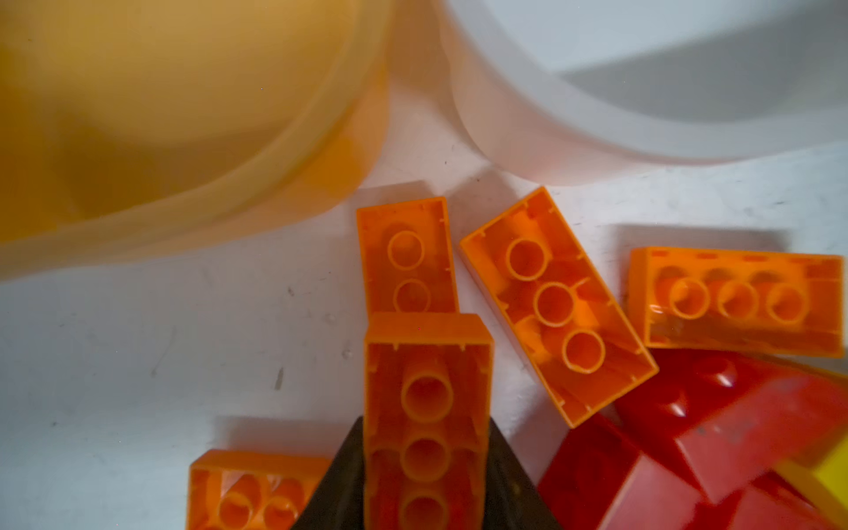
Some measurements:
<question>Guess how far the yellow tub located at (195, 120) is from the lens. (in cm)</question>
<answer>11.9 cm</answer>
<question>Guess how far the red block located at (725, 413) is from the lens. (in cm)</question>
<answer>8.1 cm</answer>
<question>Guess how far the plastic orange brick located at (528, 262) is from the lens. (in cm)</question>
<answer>10.2 cm</answer>
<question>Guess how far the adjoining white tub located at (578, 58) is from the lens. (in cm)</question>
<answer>11.3 cm</answer>
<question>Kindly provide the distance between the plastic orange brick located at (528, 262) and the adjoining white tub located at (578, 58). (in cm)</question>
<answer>7.7 cm</answer>
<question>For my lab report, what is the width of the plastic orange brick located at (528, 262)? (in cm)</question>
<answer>3.3 cm</answer>
